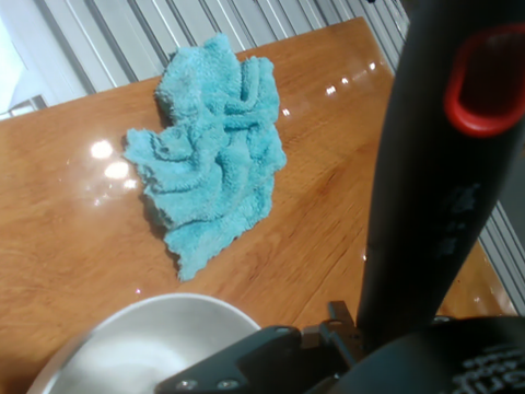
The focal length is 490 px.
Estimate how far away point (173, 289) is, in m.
0.390
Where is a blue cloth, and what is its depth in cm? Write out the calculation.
Position in the image: (208, 163)
Opposite edges: (175, 56), (250, 226)
Size in the image = √((250 - 175)² + (226 - 56)²) = 186 px
Physical size ≈ 16.9 cm
Depth = focal length · physical size / size in the image = 490 · 16.9 / 186 = 44.5 cm
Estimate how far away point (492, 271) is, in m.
0.833
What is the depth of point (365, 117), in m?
0.695
